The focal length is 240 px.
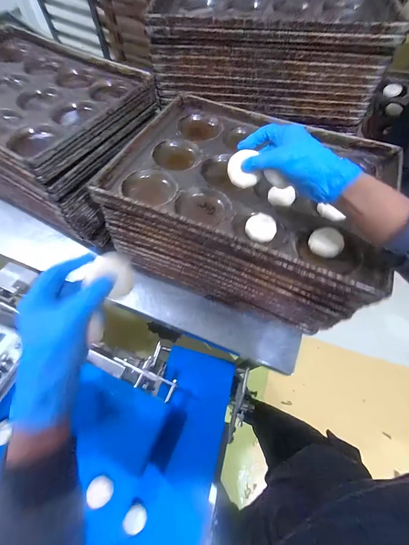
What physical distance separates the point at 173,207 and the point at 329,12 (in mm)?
624

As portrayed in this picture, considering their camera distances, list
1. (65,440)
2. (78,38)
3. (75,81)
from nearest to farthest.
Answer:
(65,440) → (75,81) → (78,38)

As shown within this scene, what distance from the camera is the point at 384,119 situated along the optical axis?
2.886ft

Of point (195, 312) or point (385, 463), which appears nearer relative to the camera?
point (195, 312)

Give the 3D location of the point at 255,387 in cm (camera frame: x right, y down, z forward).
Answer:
(25.5, 57.6, 121.9)

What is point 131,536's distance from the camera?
0.548m

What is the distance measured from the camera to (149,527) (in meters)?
0.569

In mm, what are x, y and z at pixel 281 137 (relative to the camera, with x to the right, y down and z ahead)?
(107, -186, 334)

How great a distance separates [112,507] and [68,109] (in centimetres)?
90.7

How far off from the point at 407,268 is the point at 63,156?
60.2 cm

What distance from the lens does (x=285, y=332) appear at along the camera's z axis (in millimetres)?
603

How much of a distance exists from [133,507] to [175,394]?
0.251 meters

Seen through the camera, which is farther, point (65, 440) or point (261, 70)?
point (261, 70)

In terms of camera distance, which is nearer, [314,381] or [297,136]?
[297,136]

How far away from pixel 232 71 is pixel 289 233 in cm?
42.2

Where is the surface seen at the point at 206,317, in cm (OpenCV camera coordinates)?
(0.5, 11.8, 63.3)

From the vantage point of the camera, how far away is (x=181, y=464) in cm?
64.7

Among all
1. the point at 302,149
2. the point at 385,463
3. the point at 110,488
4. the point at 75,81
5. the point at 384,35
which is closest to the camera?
the point at 302,149

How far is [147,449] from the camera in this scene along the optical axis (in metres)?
0.623

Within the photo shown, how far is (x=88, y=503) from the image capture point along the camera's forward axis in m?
0.514

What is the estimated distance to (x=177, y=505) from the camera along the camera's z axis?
60.9 cm

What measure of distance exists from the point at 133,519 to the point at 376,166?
94.9cm

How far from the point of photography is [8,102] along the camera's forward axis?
1.927ft
